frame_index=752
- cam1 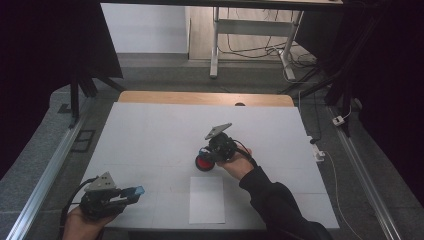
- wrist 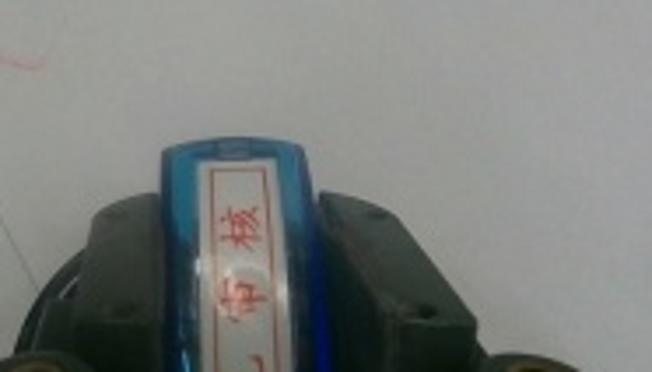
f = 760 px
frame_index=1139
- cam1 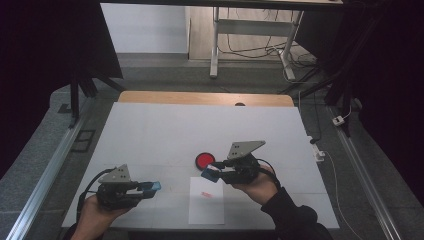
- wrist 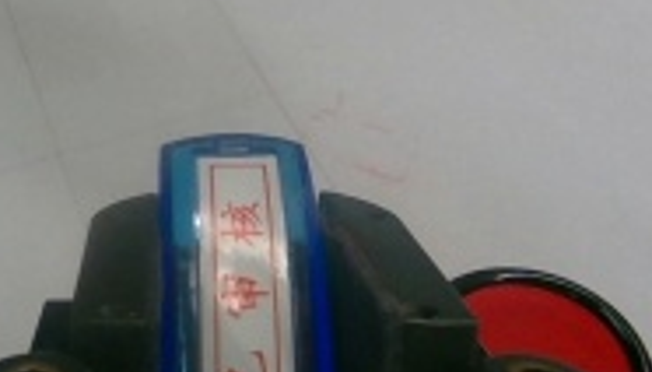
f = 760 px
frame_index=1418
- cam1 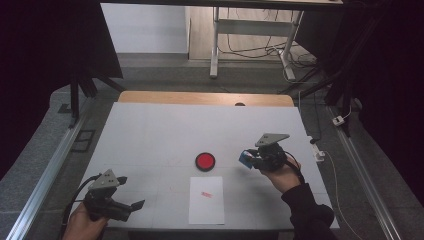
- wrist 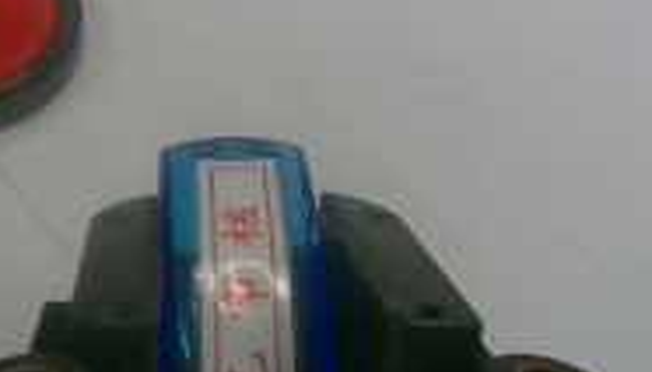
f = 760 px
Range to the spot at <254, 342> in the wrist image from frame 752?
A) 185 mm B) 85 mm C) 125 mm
B) 85 mm
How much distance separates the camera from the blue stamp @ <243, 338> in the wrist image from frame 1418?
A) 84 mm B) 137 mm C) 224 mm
A) 84 mm
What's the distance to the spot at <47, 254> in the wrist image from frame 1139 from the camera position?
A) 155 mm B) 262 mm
B) 262 mm
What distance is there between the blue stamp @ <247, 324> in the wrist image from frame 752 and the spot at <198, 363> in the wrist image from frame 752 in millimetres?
7 mm
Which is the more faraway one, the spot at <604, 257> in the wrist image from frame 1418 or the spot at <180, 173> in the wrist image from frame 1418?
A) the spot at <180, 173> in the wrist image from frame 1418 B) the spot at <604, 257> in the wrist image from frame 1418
B) the spot at <604, 257> in the wrist image from frame 1418
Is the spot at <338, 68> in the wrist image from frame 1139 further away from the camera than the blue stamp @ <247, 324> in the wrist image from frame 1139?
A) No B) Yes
B) Yes
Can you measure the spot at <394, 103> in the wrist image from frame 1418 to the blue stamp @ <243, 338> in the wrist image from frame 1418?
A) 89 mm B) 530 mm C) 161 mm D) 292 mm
C) 161 mm
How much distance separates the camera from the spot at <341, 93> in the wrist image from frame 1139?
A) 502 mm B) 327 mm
B) 327 mm
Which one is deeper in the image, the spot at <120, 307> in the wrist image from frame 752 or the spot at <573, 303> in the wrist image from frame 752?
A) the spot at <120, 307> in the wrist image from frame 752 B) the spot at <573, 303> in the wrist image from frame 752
B) the spot at <573, 303> in the wrist image from frame 752
